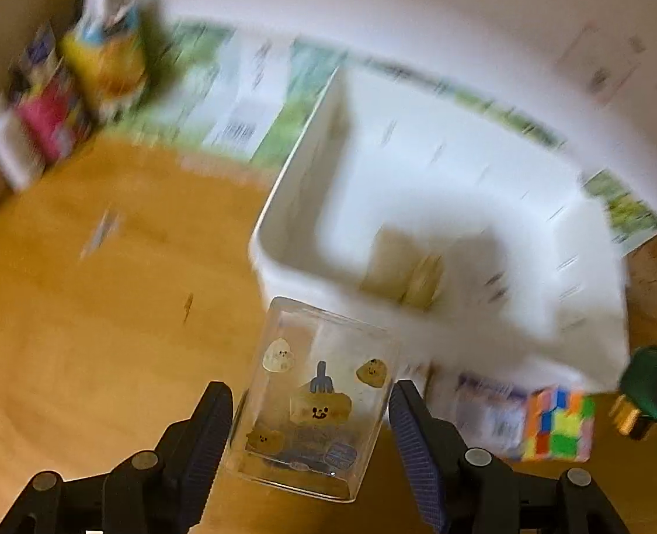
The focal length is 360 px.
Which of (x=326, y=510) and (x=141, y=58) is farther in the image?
(x=141, y=58)

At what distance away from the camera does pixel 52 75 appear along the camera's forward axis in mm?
231

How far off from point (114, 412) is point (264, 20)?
385 mm

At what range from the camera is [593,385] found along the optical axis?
0.216 metres

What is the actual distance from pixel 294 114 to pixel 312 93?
35 mm

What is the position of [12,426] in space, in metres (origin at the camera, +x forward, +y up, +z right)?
(0.183, -0.123, -0.255)

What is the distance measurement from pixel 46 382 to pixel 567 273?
52.0cm

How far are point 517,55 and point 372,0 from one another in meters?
0.145

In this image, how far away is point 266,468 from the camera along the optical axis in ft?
0.333

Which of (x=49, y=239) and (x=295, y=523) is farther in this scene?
(x=49, y=239)

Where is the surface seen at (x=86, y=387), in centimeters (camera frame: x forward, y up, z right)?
(21.7, -8.9, -18.5)

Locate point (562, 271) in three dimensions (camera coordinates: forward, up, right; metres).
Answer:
(0.350, 0.000, 0.270)

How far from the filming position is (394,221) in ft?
1.119

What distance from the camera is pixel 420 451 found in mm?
83

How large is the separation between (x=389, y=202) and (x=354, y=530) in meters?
0.294

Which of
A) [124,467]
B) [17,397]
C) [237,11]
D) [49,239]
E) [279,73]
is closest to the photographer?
[124,467]

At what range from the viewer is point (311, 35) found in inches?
12.25

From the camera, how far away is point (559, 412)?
0.223 metres

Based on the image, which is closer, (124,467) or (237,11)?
(124,467)

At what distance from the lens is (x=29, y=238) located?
10.32 inches

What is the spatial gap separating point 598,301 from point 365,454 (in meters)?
0.307

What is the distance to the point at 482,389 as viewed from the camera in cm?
24.3

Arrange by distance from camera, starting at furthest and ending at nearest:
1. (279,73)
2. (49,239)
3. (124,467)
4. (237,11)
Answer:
1. (279,73)
2. (237,11)
3. (49,239)
4. (124,467)
